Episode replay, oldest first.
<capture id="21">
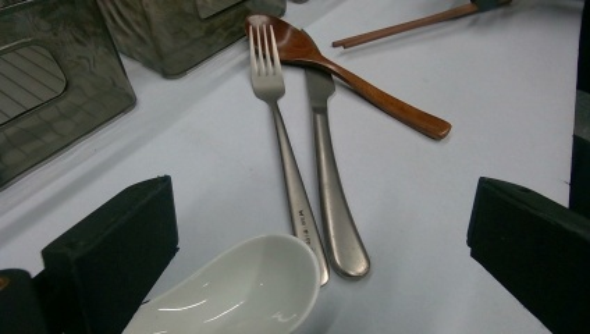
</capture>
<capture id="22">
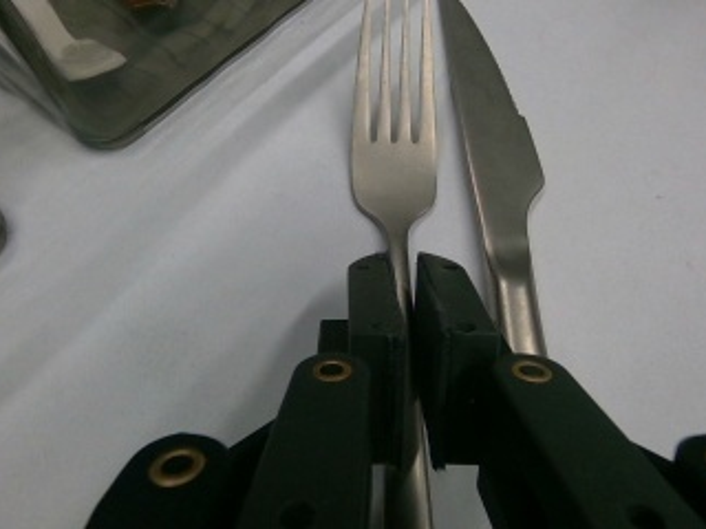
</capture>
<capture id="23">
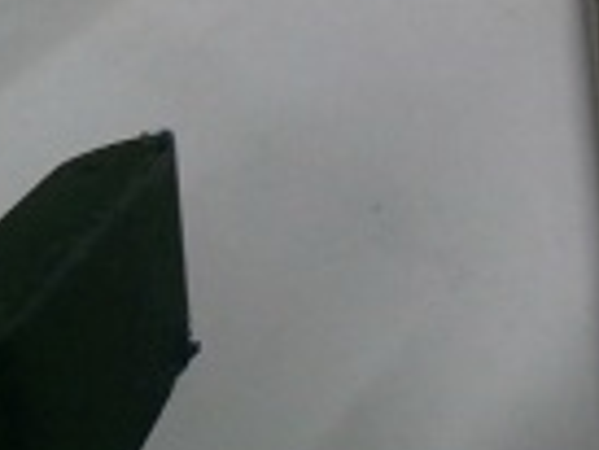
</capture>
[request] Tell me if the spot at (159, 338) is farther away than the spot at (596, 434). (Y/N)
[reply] N
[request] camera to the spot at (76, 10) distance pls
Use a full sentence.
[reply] The camera sees the spot at (76, 10) at a depth of 17.9cm.
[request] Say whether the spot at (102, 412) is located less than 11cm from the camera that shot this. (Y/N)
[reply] Y
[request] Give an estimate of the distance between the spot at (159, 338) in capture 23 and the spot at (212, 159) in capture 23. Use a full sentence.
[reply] The spot at (159, 338) in capture 23 and the spot at (212, 159) in capture 23 sit about 7.2cm from each other.
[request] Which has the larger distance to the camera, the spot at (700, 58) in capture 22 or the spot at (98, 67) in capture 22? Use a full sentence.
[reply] In terms of distance to the camera, between the spot at (700, 58) in capture 22 and the spot at (98, 67) in capture 22 the larger belongs to the spot at (700, 58) in capture 22.
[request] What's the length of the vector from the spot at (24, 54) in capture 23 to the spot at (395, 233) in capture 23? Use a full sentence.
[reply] The spot at (24, 54) in capture 23 and the spot at (395, 233) in capture 23 are 7.4cm apart.
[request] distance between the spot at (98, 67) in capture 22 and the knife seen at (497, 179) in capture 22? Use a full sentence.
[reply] Taking depth into account, the spot at (98, 67) in capture 22 and the knife seen at (497, 179) in capture 22 are 10.6cm apart.
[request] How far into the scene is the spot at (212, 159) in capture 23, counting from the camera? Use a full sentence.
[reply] The spot at (212, 159) in capture 23 has a depth from the camera of 16.2cm.
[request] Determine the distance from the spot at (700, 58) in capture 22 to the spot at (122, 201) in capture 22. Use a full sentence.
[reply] A straight line from the spot at (700, 58) in capture 22 to the spot at (122, 201) in capture 22 would be 19.1cm long.
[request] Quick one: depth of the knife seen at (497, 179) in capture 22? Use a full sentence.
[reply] The knife seen at (497, 179) in capture 22 sits 13.1cm from the camera.
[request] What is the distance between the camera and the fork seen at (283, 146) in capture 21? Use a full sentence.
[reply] The fork seen at (283, 146) in capture 21 sits 18.6cm from the camera.
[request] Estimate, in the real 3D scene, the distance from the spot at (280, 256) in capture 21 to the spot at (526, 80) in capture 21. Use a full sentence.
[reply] The Euclidean distance from the spot at (280, 256) in capture 21 to the spot at (526, 80) in capture 21 measures 26.7cm.
